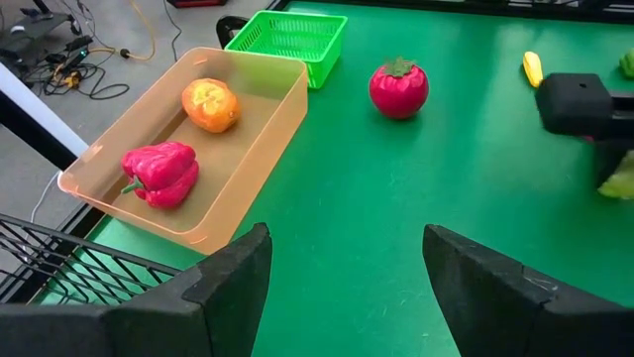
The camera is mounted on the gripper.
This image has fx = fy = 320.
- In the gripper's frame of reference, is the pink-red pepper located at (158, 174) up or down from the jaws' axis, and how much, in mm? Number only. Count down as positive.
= 50
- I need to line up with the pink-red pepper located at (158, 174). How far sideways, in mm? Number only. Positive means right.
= -178
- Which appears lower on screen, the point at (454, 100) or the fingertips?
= the fingertips
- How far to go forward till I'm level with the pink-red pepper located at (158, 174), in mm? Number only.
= 217
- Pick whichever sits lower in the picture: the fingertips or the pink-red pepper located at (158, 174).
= the fingertips
